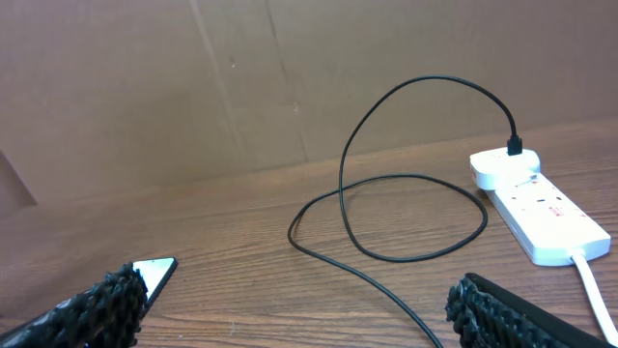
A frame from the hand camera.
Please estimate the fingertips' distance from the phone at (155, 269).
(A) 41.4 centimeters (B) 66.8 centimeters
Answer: A
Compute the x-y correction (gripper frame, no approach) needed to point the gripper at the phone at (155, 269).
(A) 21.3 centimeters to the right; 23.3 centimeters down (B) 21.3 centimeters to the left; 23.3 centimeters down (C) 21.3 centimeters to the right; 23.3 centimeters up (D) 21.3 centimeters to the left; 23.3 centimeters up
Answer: B
